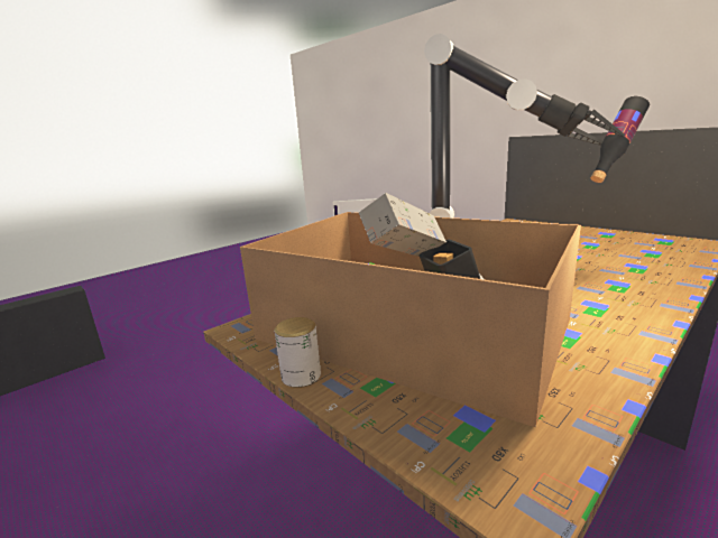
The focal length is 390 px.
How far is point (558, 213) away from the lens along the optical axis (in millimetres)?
1750

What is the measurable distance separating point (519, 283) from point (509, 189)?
109.2 cm

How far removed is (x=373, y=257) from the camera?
114.0 centimetres

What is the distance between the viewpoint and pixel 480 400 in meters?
0.623

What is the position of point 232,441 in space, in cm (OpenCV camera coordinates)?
(-59.3, 81.0, 185.0)

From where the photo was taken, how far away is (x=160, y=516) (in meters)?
1.495

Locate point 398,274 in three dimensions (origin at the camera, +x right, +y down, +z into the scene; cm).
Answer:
(6.4, 0.8, 63.5)

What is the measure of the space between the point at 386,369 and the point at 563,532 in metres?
0.348

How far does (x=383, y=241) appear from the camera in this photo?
76.1cm

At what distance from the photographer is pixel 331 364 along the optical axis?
0.781 meters

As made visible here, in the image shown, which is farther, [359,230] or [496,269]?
[359,230]

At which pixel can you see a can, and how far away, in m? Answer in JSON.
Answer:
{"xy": [297, 352], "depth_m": 0.688}

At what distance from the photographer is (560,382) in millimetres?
682

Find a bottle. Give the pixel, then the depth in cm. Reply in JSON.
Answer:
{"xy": [616, 141], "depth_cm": 99.7}

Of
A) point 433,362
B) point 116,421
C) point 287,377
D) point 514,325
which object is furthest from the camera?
point 116,421

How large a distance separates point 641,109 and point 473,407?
903 mm

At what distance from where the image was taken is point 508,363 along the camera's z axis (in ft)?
1.894

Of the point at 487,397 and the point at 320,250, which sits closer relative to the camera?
the point at 487,397

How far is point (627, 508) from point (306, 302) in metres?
1.467

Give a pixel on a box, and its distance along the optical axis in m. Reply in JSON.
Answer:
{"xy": [401, 225], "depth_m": 0.724}
